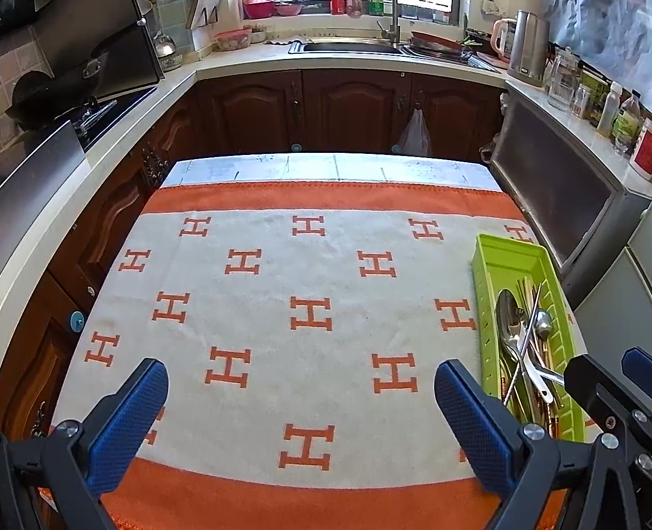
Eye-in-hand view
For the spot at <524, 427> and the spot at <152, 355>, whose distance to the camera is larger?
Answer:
The spot at <152, 355>.
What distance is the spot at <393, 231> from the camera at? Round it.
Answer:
45cm.
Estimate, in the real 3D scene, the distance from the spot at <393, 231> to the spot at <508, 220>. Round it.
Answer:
22cm.
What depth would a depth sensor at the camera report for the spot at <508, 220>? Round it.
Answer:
48cm.
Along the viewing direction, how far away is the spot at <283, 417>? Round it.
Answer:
28cm.
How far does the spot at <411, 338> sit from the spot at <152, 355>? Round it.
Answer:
30cm.
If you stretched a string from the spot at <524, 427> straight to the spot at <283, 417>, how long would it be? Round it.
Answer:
25cm.
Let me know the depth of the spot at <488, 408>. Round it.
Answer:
8cm.
